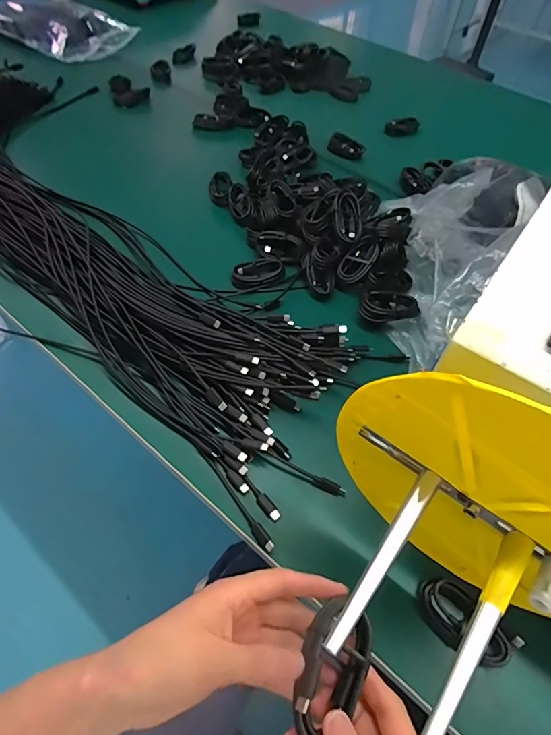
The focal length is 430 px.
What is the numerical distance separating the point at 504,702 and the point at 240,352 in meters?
0.39

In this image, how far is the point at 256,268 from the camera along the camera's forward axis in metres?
0.60

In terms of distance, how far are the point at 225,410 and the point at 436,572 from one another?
252 millimetres

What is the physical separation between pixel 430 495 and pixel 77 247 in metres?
0.49

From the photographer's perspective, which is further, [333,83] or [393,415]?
[333,83]

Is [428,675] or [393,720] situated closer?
[393,720]

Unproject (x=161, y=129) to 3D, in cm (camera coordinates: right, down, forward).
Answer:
(-24.9, -51.8, 93.8)

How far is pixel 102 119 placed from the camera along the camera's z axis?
85.1 cm

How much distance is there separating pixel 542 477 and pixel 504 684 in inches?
9.38

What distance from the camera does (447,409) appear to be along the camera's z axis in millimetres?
234

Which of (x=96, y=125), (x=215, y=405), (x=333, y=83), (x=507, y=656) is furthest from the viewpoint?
(x=333, y=83)

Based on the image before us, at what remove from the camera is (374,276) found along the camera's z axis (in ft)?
1.88

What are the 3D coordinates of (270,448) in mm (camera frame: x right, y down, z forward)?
(-5, 83, 443)

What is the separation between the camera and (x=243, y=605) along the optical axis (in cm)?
27.2

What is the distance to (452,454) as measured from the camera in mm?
254

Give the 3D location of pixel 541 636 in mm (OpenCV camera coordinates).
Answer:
(217, 220, 352)

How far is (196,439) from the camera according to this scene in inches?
17.42

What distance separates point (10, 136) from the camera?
2.449 ft

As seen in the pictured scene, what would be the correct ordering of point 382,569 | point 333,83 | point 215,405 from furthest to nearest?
point 333,83 → point 215,405 → point 382,569

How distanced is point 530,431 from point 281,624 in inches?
7.88

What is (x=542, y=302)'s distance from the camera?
255 mm

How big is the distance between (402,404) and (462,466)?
0.05 meters
